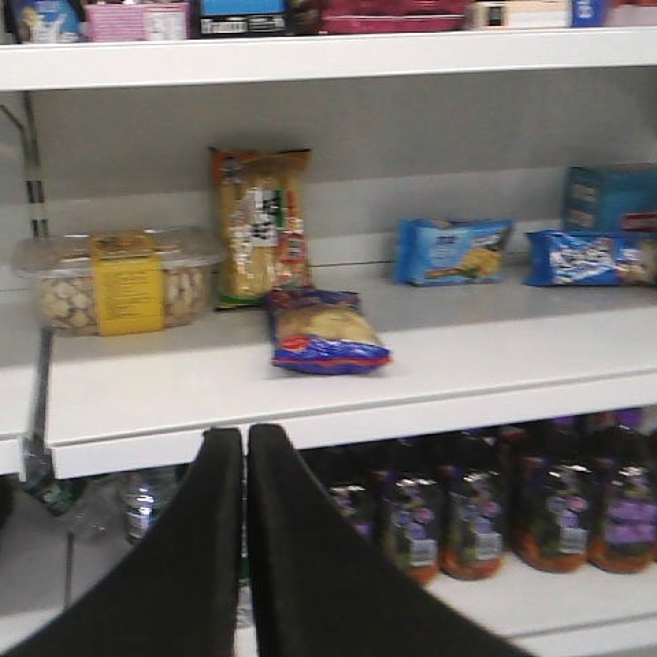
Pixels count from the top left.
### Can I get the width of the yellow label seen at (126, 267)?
approx. 7.0 centimeters

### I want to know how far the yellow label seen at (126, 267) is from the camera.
approx. 71.7 centimeters

